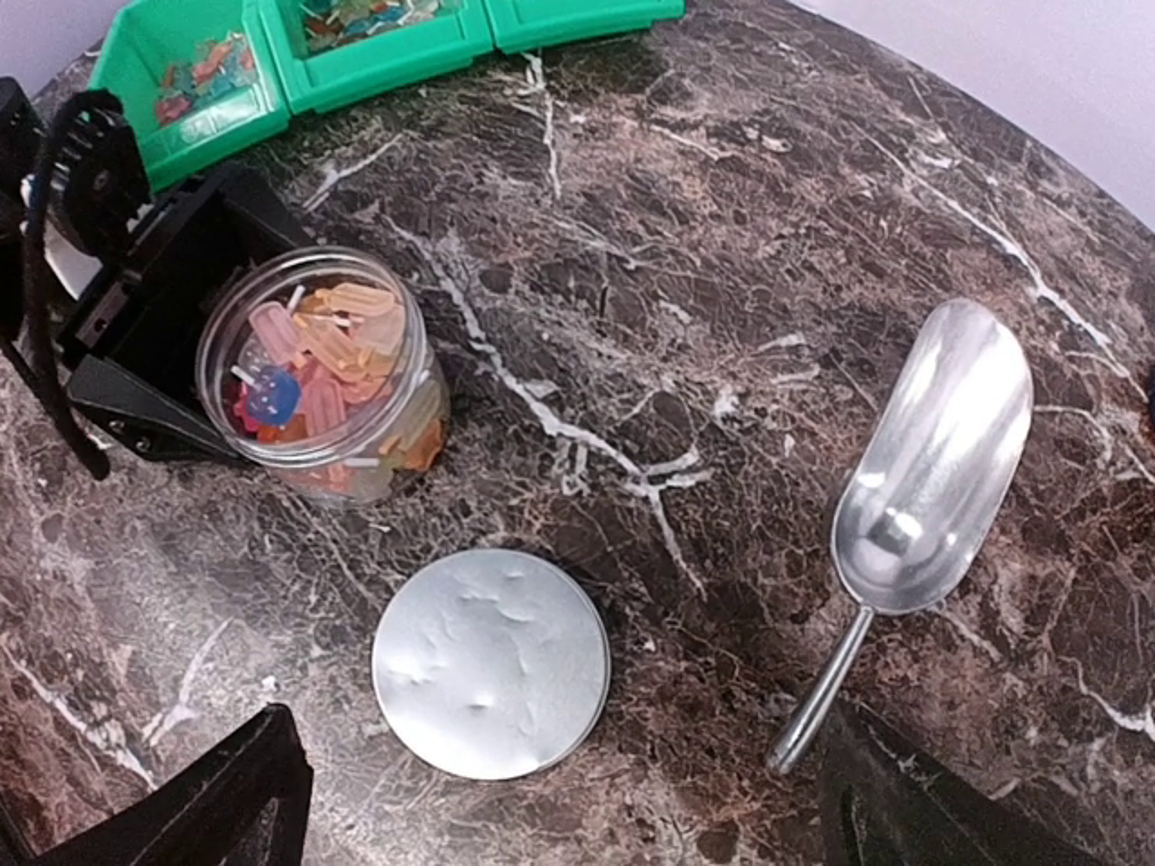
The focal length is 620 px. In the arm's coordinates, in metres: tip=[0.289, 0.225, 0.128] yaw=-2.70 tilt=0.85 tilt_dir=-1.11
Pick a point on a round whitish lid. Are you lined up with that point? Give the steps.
Round whitish lid: at (491, 650)
Where the gripper would land if lowered vertically: (572, 716)
Offset right in the image ≈ -0.027 m
Offset up in the image ≈ 0.022 m
Image right, in the arm's axes = (cos(yaw), sin(yaw)) = (cos(-2.70), sin(-2.70)) = (-0.904, -0.427)
Image up, in the arm's axes = (-sin(yaw), cos(yaw)) = (0.427, -0.904)
Move = offset right × image right + offset up × image up = -0.027 × (-0.904, -0.427) + 0.022 × (0.427, -0.904) = (0.034, -0.008) m
New position = tip + move = (0.289, 0.225) + (0.034, -0.008) = (0.323, 0.217) m
Length of the move = √(0.034² + (-0.008)²) = 0.035 m
Lined up (within 0.02 m)? 0.035 ≥ 0.02, so no
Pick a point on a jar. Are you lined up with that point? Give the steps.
Jar: at (298, 338)
Where the gripper would land if lowered vertically: (572, 716)
Offset right in the image ≈ -0.097 m
Offset up in the image ≈ 0.124 m
Image right, in the arm's axes = (cos(yaw), sin(yaw)) = (cos(-2.70), sin(-2.70)) = (-0.904, -0.427)
Image up, in the arm's axes = (-sin(yaw), cos(yaw)) = (0.427, -0.904)
Move = offset right × image right + offset up × image up = -0.097 × (-0.904, -0.427) + 0.124 × (0.427, -0.904) = (0.141, -0.071) m
New position = tip + move = (0.289, 0.225) + (0.141, -0.071) = (0.430, 0.154) m
Length of the move = √(0.141² + (-0.071)²) = 0.158 m
Lined up (within 0.02 m)? 0.158 ≥ 0.02, so no
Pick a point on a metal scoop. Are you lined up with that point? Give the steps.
Metal scoop: at (928, 486)
Where the gripper would land if lowered vertically: (572, 716)
Offset right in the image ≈ 0.118 m
Offset up in the image ≈ 0.065 m
Image right, in the arm's axes = (cos(yaw), sin(yaw)) = (cos(-2.70), sin(-2.70)) = (-0.904, -0.427)
Image up, in the arm's axes = (-sin(yaw), cos(yaw)) = (0.427, -0.904)
Move = offset right × image right + offset up × image up = 0.118 × (-0.904, -0.427) + 0.065 × (0.427, -0.904) = (-0.079, -0.109) m
New position = tip + move = (0.289, 0.225) + (-0.079, -0.109) = (0.210, 0.116) m
Length of the move = √((-0.079)² + (-0.109)²) = 0.135 m
Lined up (within 0.02 m)? 0.135 ≥ 0.02, so no
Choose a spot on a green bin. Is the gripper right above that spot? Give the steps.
Green bin: at (331, 80)
Where the gripper would land if lowered vertically: (572, 716)
Offset right in the image ≈ -0.129 m
Offset up in the image ≈ 0.304 m
Image right, in the arm's axes = (cos(yaw), sin(yaw)) = (cos(-2.70), sin(-2.70)) = (-0.904, -0.427)
Image up, in the arm's axes = (-sin(yaw), cos(yaw)) = (0.427, -0.904)
Move = offset right × image right + offset up × image up = -0.129 × (-0.904, -0.427) + 0.304 × (0.427, -0.904) = (0.246, -0.220) m
New position = tip + move = (0.289, 0.225) + (0.246, -0.220) = (0.535, 0.005) m
Length of the move = √(0.246² + (-0.220)²) = 0.330 m
Lined up (within 0.02 m)? 0.330 ≥ 0.02, so no
